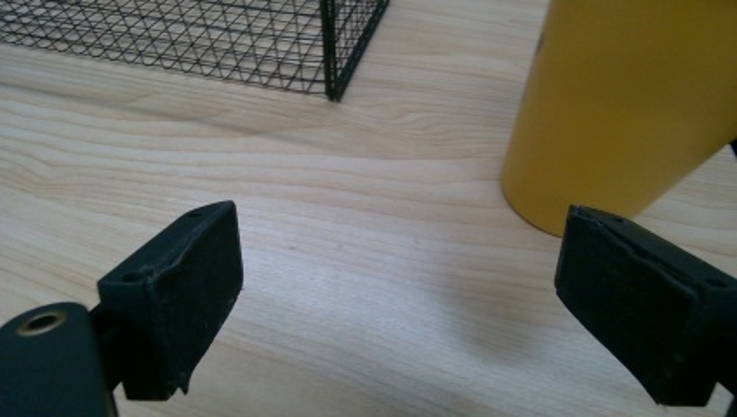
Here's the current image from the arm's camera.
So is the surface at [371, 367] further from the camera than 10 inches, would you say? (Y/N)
N.
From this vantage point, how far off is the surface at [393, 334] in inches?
5.4 inches.
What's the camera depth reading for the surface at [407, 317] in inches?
5.6 inches.
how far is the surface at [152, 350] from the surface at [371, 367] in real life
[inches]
3.3 inches.
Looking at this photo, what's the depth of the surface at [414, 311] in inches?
5.7 inches.
